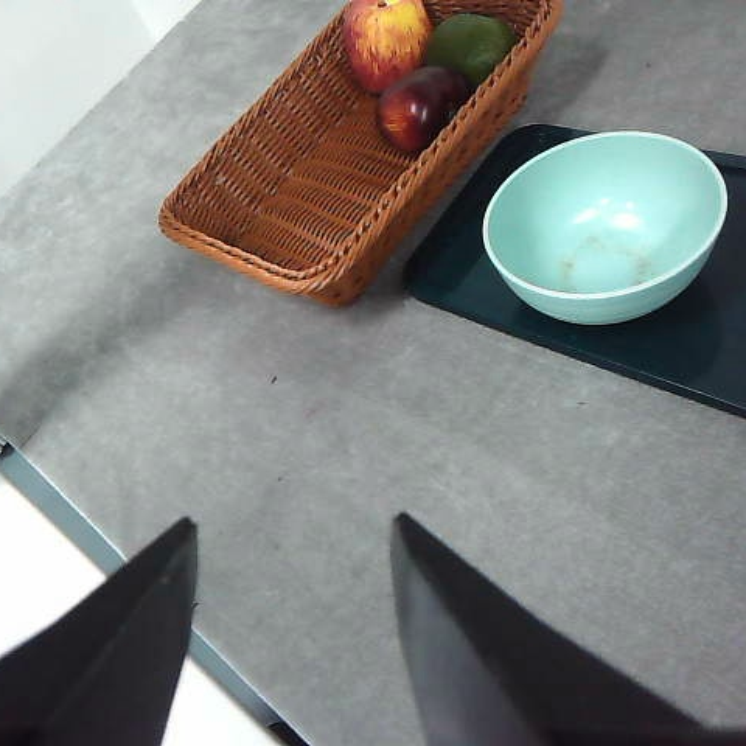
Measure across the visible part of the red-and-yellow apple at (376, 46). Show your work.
Actual size ≈ 6.1 cm
Endpoints: (345, 46), (425, 46)
Size in the image = 425 − 345 = 80 px
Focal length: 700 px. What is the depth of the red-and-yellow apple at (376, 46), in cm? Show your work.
Depth = focal length × actual size / size in the image = 700 × 6.1 / 80 = 53.4 cm
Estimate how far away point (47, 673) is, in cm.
7.5
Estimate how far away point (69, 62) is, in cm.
138.9
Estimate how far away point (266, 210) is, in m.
0.571
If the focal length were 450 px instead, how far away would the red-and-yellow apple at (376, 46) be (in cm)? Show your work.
Depth = focal length × actual size / size in the image = 450 × 6.1 / 80 = 34.3 cm
